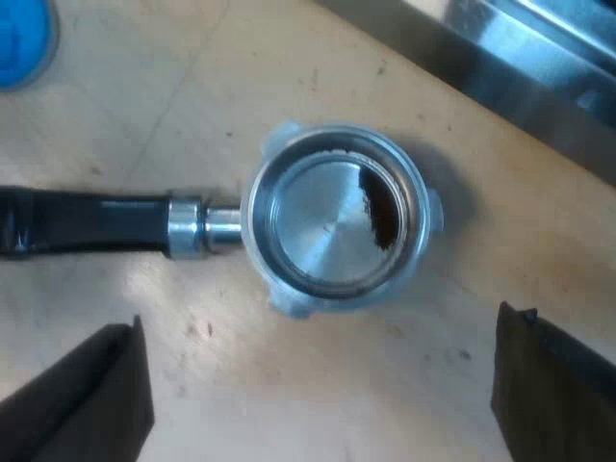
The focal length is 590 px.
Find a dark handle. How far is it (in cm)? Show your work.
Location: (41, 221)
Endpoints: (85, 193), (85, 250)
Apparent size = 250 - 193 = 57 px
Physical size ≈ 2.1 cm
Distance from the camera = focal length * physical size / apparent size = 590 * 2.1 / 57 = 21.7 cm
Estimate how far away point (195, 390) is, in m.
0.23
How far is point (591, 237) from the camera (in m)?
0.21
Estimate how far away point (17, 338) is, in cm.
23.9
